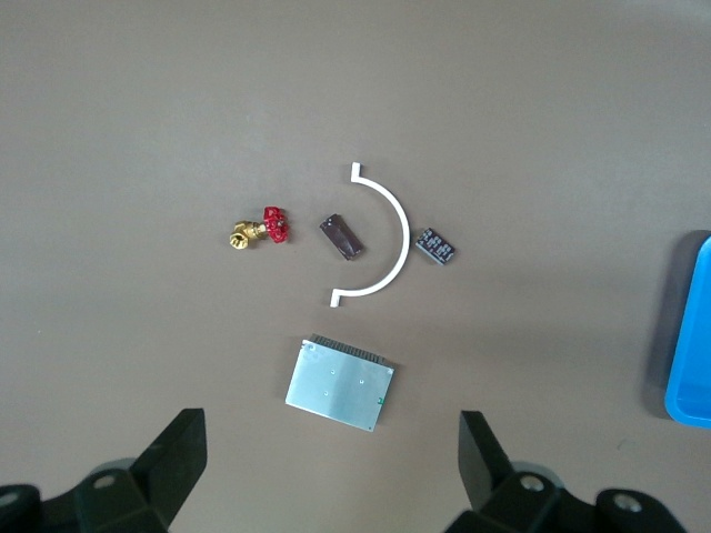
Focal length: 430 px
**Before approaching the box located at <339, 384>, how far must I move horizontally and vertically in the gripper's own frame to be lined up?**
Left 0.018 m, then down 0.131 m

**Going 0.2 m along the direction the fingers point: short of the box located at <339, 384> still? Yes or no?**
Yes

